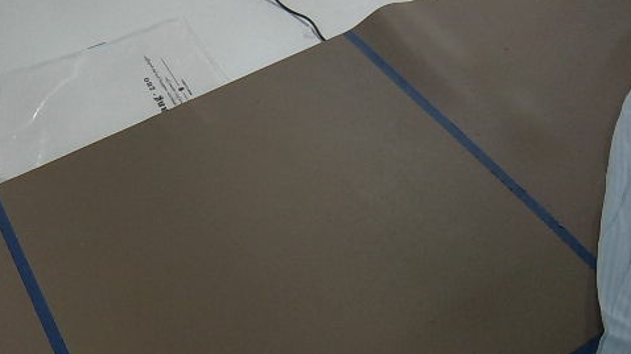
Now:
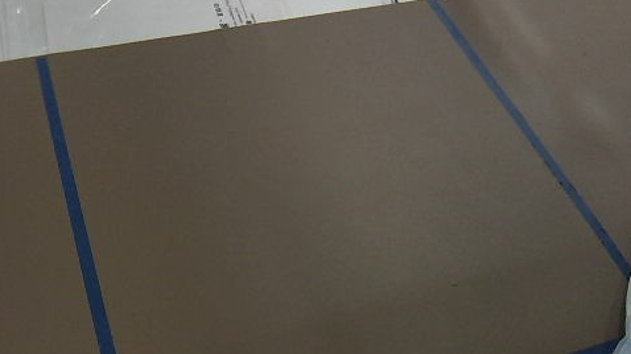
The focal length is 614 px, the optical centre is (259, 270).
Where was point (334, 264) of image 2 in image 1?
[314, 331]
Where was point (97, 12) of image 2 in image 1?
[33, 117]
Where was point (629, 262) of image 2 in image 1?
[592, 253]
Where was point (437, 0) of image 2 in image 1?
[355, 32]
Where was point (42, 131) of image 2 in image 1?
[8, 267]
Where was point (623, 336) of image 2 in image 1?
[603, 332]
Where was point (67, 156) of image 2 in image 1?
[37, 287]
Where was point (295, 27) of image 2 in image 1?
[223, 96]
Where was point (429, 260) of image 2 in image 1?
[403, 303]
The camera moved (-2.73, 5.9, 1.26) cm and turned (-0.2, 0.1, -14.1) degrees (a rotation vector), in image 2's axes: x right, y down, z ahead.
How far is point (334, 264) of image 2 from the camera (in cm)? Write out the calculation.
Match in image 1: (314, 331)
Lens distortion: small
With the camera's turn undone = (314, 331) rotated by (0.2, -0.1, 14.1) degrees = (297, 340)
Parallax in y = 340 - 264 = 76 px
Pixels from centre = 340 - 270 = 70 px
Depth = (focal length * move down - pixels from centre * move ahead) / parallax = (614 * 5.9 - 70 * 1.26) / 76 = (3622.6 - 88.2) / 76 = 3534.4 / 76 = 46.5 cm
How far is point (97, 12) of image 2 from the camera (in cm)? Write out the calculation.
Match in image 1: (33, 117)
Lens distortion: small
With the camera's turn undone = (33, 117) rotated by (0.2, -0.1, 14.1) degrees = (76, 64)
Parallax in y = 64 - 12 = 52 px
Pixels from centre = 64 - 270 = -206 px
Depth = (focal length * move down - pixels from centre * move ahead) / parallax = (614 * 5.9 - (-206) * 1.26) / 52 = (3622.6 - (-259.56)) / 52 = 3882.16 / 52 = 74.7 cm
